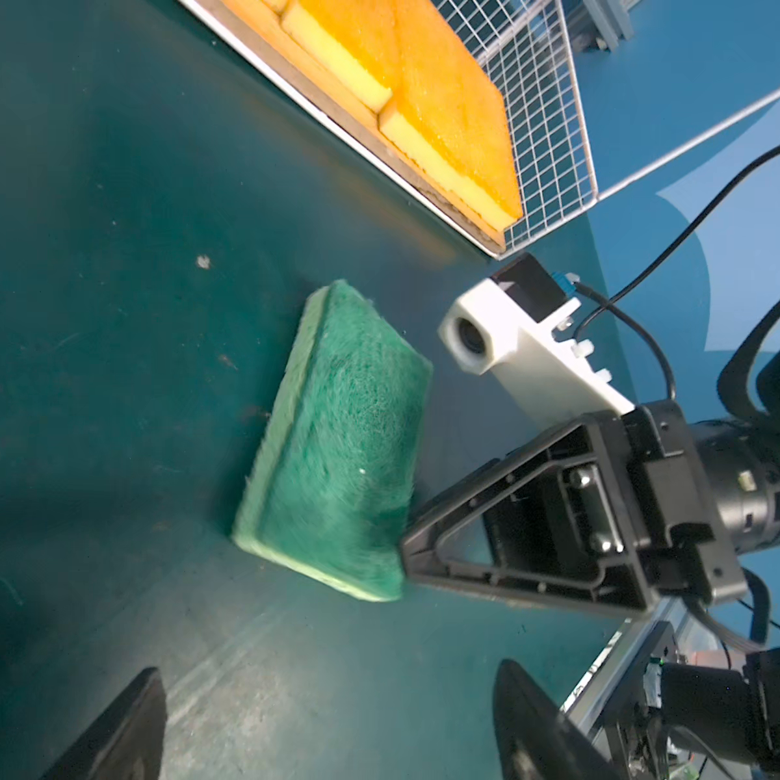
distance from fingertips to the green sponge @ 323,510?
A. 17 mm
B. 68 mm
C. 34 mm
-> B
